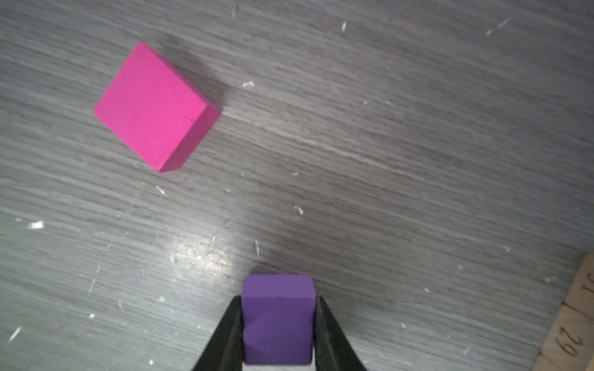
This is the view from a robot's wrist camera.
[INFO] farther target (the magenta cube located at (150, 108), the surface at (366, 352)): surface at (366, 352)
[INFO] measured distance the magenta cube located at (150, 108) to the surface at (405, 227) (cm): 10.7
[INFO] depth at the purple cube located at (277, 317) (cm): 8.1
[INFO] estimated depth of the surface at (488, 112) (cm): 8.1
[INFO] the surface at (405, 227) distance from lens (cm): 8.9
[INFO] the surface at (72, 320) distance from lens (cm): 10.2
